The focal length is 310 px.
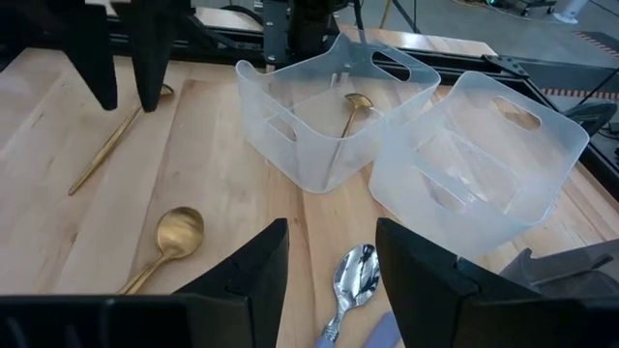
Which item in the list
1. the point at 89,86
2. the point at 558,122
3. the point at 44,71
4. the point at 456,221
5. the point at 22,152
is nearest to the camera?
the point at 89,86

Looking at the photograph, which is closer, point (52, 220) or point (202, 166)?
point (52, 220)

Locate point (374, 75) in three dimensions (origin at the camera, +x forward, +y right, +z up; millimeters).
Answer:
(412, 89, 132)

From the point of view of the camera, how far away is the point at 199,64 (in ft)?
1.402

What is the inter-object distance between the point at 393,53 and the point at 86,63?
12.26 inches

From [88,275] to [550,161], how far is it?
460 mm

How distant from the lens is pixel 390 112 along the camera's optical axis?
283 millimetres

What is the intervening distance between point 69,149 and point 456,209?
0.359m

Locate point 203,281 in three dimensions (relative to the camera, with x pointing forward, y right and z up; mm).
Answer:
(62, -20, -21)

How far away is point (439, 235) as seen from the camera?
11.08 inches

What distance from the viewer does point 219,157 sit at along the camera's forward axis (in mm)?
321

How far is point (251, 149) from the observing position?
336 mm

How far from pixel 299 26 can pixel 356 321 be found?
0.365 meters

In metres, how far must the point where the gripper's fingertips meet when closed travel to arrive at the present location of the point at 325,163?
0.164

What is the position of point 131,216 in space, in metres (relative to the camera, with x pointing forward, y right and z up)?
(0.262, -0.148, -0.034)

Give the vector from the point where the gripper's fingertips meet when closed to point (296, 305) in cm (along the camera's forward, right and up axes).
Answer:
(12.7, -1.8, -8.0)

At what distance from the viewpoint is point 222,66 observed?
1.419 ft

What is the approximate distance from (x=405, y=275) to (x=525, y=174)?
0.382 metres

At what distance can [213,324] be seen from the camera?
4.0 cm

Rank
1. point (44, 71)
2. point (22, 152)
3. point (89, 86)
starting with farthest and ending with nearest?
point (44, 71) > point (22, 152) > point (89, 86)

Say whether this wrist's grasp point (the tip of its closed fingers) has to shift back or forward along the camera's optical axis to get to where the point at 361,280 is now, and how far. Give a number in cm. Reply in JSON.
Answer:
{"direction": "forward", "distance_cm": 13.8}

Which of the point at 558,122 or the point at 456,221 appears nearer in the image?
the point at 456,221

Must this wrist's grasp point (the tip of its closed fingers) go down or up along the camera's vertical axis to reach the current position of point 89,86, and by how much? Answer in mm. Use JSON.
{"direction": "up", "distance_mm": 80}

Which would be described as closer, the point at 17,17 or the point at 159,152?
the point at 159,152

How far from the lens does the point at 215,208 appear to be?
0.281 meters

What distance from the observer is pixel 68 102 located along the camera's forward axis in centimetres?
33.9

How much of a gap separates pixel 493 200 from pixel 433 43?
15.23 inches
